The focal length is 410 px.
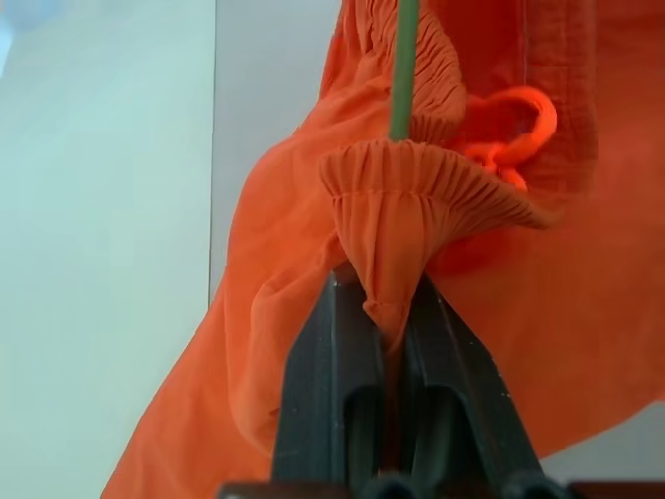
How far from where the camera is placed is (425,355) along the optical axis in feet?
0.205

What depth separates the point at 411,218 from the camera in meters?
0.067

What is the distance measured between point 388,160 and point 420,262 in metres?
0.017

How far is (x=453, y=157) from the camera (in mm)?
65

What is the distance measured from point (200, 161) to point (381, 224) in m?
0.333

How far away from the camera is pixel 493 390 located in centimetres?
6.2

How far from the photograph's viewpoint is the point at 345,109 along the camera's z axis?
0.414 feet

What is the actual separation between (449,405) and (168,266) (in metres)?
0.309

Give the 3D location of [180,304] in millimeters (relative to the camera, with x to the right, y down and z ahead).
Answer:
(-118, 41, 309)

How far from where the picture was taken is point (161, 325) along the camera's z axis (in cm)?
30.8

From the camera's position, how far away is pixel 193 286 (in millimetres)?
310

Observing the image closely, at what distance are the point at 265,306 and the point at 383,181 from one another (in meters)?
0.047

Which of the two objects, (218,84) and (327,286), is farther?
(218,84)

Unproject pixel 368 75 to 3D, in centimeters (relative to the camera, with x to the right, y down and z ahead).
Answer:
(0.9, -5.2, 12.0)

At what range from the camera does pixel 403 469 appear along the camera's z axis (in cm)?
6.8

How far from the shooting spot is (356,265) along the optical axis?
0.069 m

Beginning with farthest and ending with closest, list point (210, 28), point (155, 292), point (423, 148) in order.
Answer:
1. point (210, 28)
2. point (155, 292)
3. point (423, 148)

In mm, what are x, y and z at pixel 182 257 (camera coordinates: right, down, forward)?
(-123, 5, 328)

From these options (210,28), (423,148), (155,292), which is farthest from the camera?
(210,28)

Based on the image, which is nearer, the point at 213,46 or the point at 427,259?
the point at 427,259

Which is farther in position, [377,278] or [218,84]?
[218,84]

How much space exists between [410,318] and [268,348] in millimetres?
41

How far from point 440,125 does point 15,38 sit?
0.900m
